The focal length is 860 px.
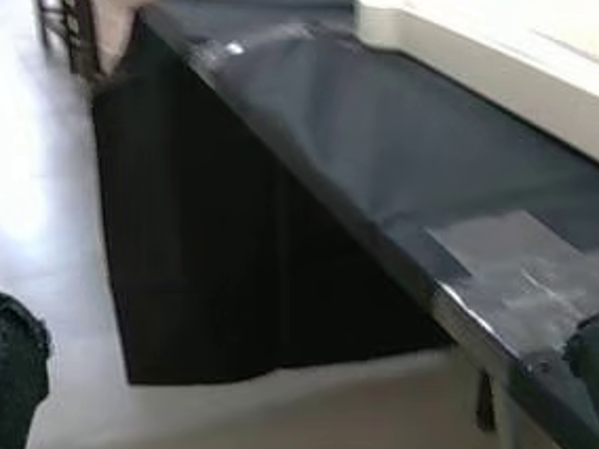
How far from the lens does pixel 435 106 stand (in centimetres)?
59.7

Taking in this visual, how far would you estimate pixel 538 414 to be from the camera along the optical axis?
12.92 inches

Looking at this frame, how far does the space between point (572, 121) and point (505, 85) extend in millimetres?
77

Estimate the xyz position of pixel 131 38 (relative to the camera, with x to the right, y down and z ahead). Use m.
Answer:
(-0.182, -0.201, 0.926)

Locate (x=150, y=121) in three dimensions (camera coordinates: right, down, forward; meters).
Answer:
(-0.167, -0.115, 0.956)

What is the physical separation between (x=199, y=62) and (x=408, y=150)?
0.27 meters

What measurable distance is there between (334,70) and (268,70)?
51 millimetres

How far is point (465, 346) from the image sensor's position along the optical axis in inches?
14.80

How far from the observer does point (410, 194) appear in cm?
47.4

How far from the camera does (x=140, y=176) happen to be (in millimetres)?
1002

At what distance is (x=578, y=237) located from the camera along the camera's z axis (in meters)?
0.43

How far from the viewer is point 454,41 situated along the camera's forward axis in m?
0.64

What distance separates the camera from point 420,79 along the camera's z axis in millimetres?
654

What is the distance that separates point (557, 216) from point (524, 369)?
134 millimetres

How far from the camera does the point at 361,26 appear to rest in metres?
0.74

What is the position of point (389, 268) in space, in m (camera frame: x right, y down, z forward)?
(0.045, 0.023, 0.436)
